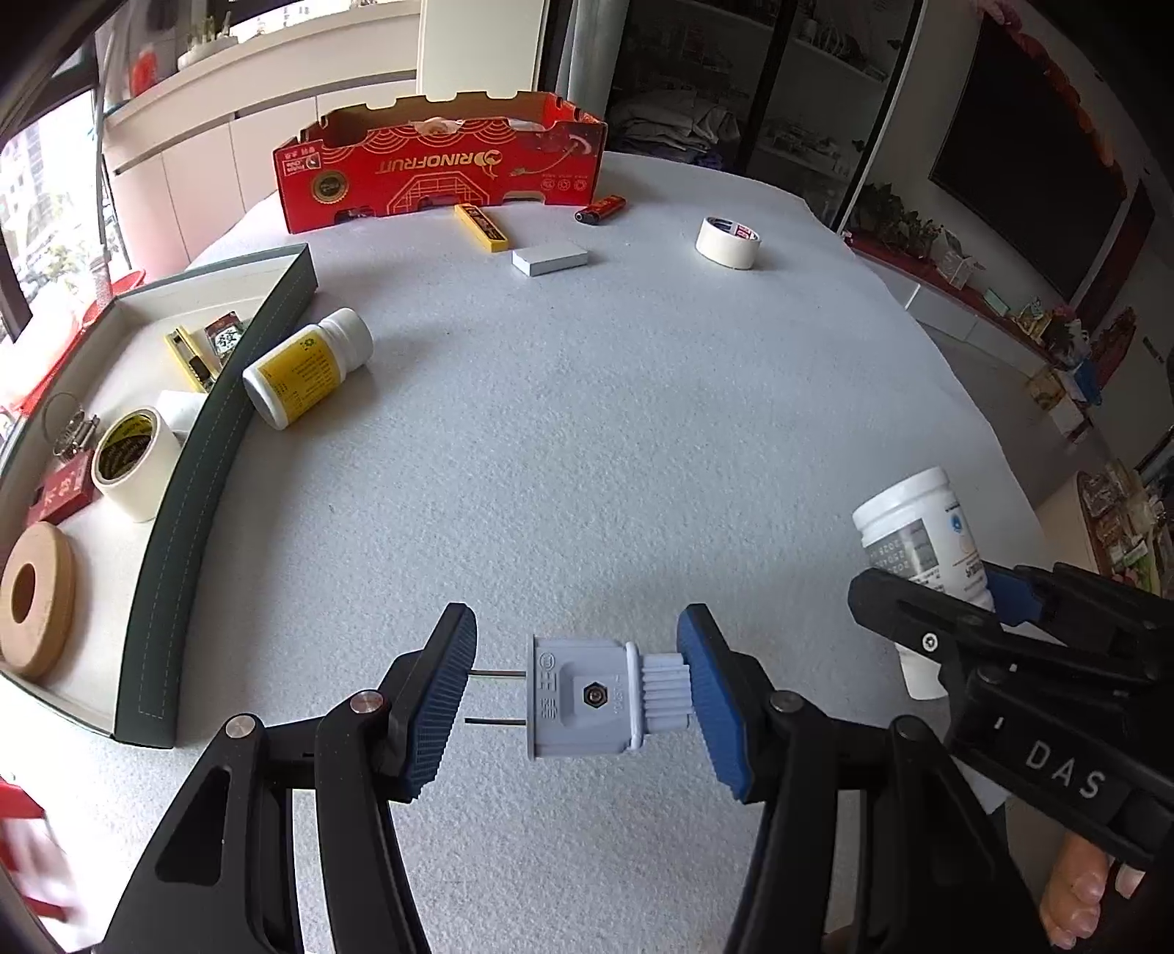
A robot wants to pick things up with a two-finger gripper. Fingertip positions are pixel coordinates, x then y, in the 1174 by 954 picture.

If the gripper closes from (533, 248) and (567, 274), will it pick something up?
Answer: Yes

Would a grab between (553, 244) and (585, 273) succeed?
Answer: Yes

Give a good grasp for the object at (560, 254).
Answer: [[506, 257], [594, 265]]

